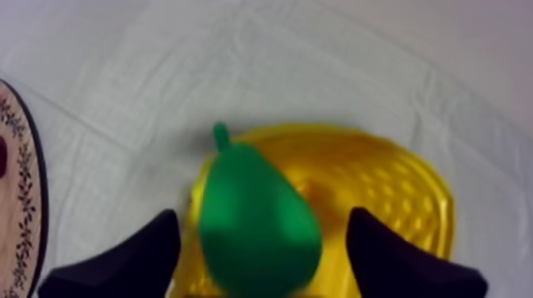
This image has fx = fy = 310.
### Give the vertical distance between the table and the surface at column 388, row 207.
approximately 38 mm

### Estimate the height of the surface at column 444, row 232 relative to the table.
approximately 92 mm

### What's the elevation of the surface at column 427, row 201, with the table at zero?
approximately 79 mm

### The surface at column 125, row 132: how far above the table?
approximately 0 mm

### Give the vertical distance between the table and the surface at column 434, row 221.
approximately 81 mm

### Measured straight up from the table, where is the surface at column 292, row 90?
approximately 0 mm

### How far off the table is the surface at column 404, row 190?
approximately 63 mm

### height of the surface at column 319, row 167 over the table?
approximately 18 mm

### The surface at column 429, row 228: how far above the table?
approximately 77 mm

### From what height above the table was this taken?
approximately 267 mm

